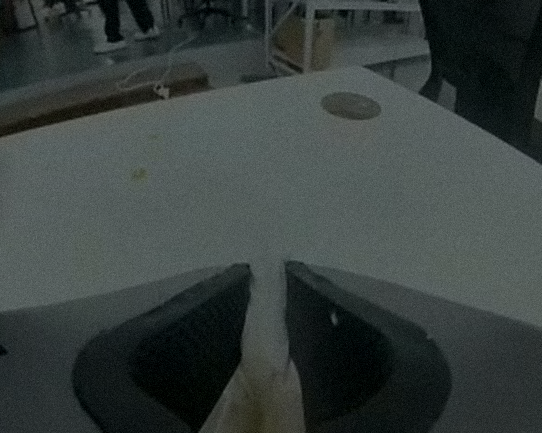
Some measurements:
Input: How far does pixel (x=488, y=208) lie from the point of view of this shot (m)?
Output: 0.161 metres
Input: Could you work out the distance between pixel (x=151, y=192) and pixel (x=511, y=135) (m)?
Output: 0.806 metres
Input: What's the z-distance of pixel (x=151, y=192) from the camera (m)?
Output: 0.172 metres
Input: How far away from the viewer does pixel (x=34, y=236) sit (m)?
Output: 0.143 metres
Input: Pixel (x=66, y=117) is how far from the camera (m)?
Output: 1.481 metres
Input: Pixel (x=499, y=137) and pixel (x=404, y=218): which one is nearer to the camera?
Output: Pixel (x=404, y=218)
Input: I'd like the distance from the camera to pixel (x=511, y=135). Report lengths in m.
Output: 0.573 metres
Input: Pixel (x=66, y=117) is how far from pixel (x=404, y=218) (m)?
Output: 1.991 metres
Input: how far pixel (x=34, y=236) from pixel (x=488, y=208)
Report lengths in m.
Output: 0.277 metres
